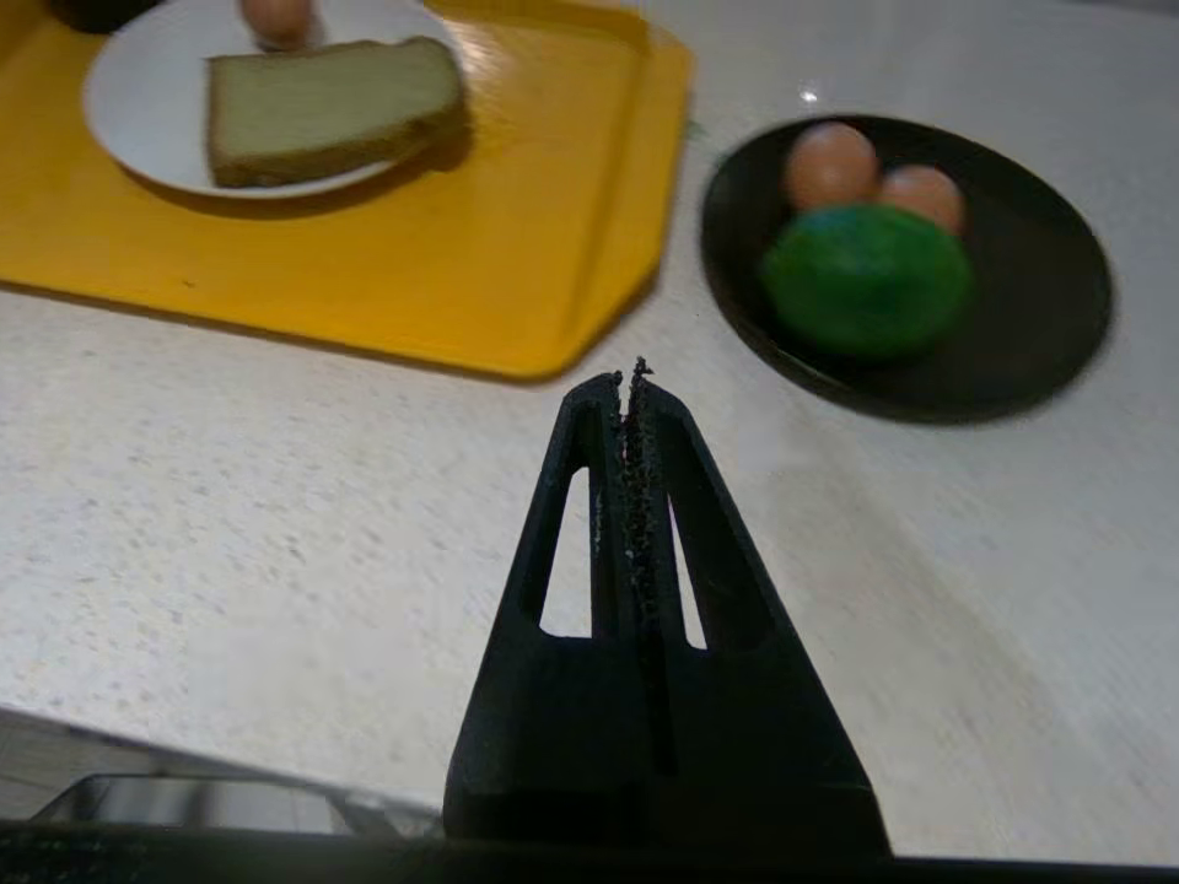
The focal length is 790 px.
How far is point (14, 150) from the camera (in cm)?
41.6
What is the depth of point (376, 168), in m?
0.39
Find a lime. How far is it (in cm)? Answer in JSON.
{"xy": [866, 279], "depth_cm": 31.1}
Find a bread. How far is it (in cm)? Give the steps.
Location: (329, 107)
Endpoints: (207, 125), (466, 97)
Size in the image = sqrt((466 - 207)^2 + (125 - 97)^2) = 261 px
Physical size ≈ 12.9 cm
Distance from the camera = focal length * physical size / size in the image = 790 * 12.9 / 261 = 39.0 cm
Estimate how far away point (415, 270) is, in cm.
37.9
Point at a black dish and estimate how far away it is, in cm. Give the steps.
Location: (1034, 308)
Endpoints: (702, 204), (1104, 338)
Size in the image = sqrt((1104 - 702)^2 + (338 - 204)^2) = 424 px
Physical size ≈ 19.7 cm
Distance from the camera = focal length * physical size / size in the image = 790 * 19.7 / 424 = 36.7 cm
